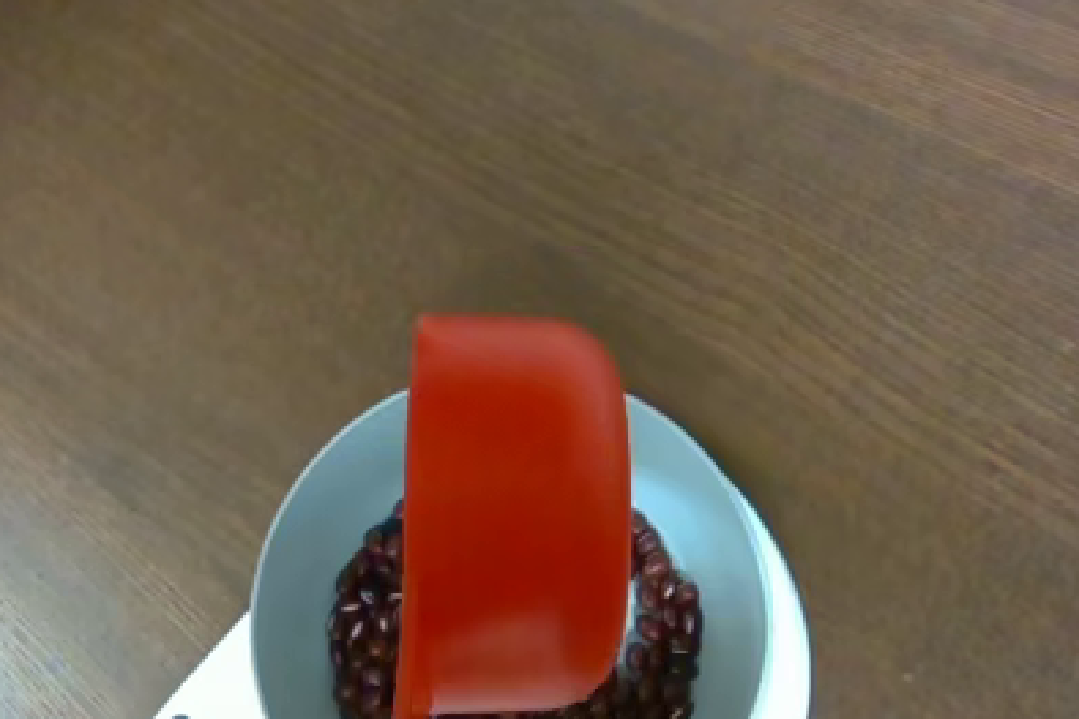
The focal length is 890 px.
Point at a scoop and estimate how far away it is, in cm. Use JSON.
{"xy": [517, 430], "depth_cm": 10.7}
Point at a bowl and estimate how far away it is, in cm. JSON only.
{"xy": [348, 487], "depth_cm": 23.5}
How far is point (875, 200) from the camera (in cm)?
30.5
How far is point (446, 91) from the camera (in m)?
0.362
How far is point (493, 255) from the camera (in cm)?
33.2
